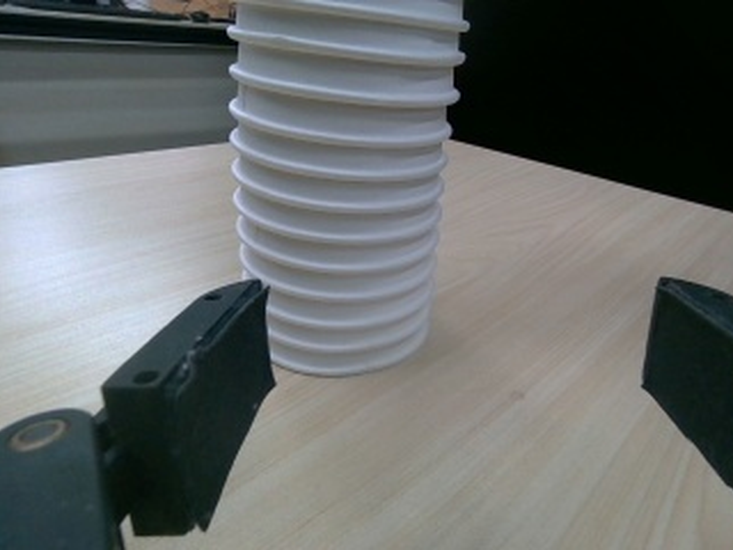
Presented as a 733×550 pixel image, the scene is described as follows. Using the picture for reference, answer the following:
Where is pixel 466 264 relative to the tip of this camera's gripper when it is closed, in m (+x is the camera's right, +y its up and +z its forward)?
(0.044, 0.014, 0.202)

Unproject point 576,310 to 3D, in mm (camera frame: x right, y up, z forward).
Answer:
(116, -20, 266)

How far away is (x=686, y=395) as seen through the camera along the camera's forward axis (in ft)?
0.268

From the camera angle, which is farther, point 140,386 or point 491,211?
point 491,211

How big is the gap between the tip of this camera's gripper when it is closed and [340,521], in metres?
0.081

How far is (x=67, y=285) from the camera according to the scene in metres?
0.269

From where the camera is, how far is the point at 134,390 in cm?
6.6

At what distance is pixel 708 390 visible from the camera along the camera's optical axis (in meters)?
0.076

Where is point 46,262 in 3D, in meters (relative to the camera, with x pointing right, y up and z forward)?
(-0.176, 0.007, 0.290)

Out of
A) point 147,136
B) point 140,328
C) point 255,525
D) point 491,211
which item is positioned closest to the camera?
point 255,525

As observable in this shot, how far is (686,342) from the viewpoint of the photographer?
8.1 cm

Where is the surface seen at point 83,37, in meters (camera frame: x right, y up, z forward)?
(-0.760, 0.641, 1.407)

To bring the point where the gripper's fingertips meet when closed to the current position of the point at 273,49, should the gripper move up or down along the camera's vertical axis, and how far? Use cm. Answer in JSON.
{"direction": "up", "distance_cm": 8.0}

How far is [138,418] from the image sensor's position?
0.219 ft

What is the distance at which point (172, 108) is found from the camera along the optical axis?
164.9 centimetres

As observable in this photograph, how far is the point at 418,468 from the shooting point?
16.8 centimetres

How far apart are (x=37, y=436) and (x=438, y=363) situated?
6.85 inches

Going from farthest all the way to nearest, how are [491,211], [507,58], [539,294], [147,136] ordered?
[147,136] > [507,58] > [491,211] > [539,294]

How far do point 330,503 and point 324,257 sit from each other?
0.274 feet

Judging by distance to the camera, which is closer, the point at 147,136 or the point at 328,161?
the point at 328,161

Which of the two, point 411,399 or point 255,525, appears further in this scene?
point 411,399

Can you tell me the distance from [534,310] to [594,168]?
0.429m

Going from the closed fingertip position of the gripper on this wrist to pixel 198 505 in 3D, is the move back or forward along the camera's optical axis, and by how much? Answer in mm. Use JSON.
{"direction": "back", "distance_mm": 39}

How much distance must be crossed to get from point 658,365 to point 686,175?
0.555 metres

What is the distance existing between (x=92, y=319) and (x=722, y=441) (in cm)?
24.9

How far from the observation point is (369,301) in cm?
19.6

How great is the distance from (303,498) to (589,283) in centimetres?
22.1
